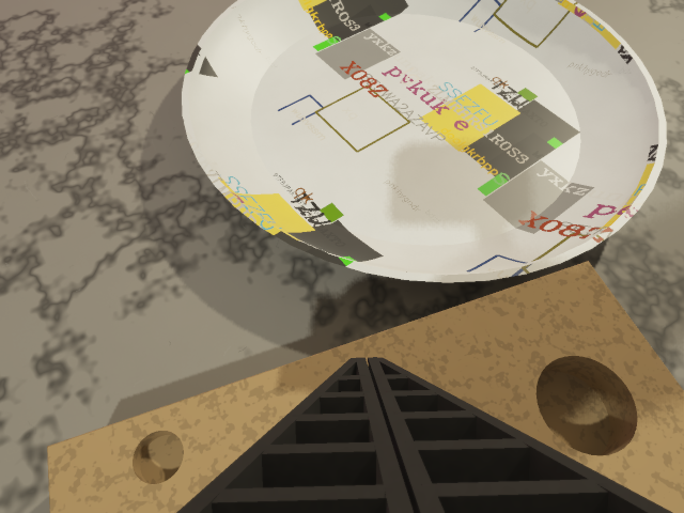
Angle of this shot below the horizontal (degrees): 59
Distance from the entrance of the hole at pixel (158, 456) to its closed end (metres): 0.007
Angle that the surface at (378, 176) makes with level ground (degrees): 0
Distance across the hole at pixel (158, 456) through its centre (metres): 0.016
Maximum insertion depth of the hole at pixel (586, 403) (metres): 0.018
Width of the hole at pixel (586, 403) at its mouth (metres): 0.034
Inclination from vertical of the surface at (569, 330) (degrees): 90
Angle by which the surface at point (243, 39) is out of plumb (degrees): 52
